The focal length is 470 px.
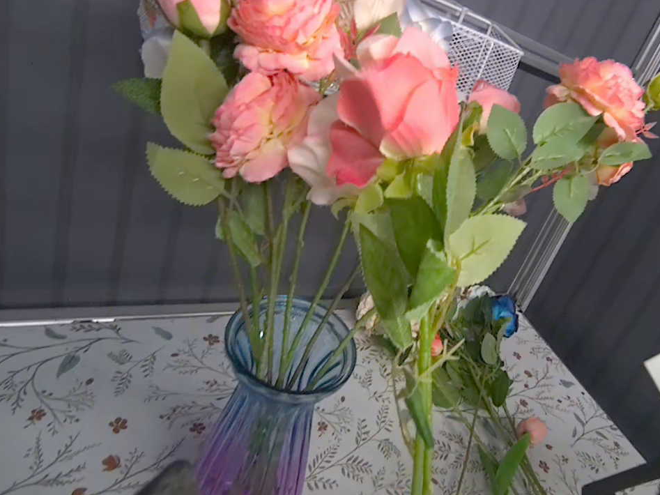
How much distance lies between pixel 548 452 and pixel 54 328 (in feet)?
2.164

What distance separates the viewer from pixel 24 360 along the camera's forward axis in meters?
0.583

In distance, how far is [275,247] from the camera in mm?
359

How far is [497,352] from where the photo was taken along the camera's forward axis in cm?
69.4

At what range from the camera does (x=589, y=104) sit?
30.9 cm

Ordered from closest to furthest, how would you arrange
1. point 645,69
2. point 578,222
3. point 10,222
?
point 10,222
point 645,69
point 578,222

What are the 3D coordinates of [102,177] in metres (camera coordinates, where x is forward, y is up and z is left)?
(0.598, 0.077, 0.249)

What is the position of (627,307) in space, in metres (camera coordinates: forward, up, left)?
(0.780, -0.106, -0.550)

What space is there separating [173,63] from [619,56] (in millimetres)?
772

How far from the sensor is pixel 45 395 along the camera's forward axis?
0.557 metres

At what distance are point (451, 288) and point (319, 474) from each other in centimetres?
38.3

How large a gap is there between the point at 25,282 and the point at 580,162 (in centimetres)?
63.5

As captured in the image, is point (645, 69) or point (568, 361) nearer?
point (645, 69)

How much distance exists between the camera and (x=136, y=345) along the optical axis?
2.076 ft

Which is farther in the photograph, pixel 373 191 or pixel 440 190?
pixel 373 191

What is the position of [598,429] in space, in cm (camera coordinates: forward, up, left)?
(71.9, -28.3, -44.6)

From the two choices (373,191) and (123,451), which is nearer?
(373,191)

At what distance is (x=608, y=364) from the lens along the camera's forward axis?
81.6cm

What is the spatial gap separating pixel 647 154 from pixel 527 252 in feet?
2.094

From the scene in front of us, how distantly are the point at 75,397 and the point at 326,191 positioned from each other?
41.7 cm

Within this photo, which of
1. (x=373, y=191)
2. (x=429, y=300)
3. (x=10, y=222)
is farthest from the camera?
(x=10, y=222)

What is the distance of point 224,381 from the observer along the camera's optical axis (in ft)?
2.043

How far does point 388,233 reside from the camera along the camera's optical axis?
248mm
